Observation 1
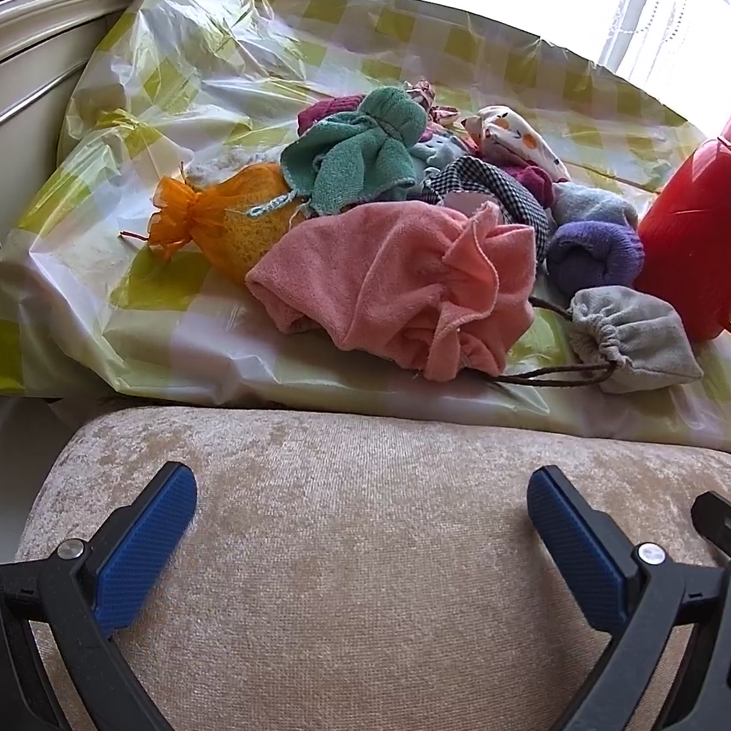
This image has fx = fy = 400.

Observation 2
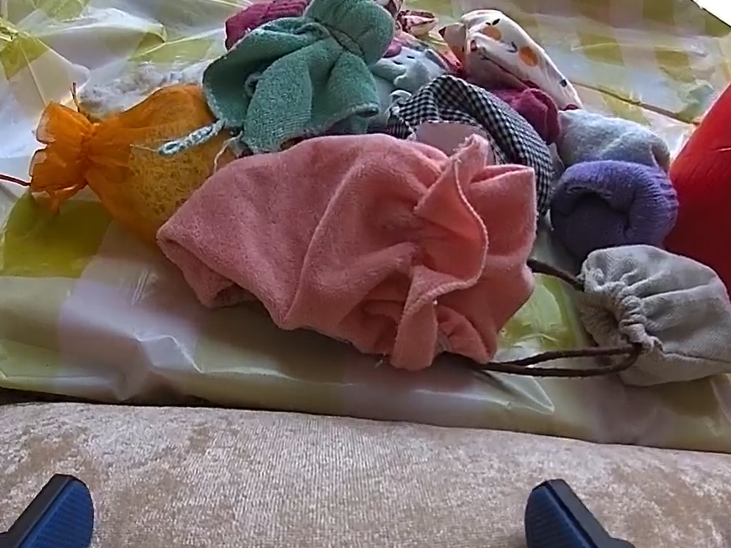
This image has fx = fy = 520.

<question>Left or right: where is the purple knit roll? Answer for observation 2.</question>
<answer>right</answer>
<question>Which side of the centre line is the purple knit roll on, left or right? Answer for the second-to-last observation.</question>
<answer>right</answer>
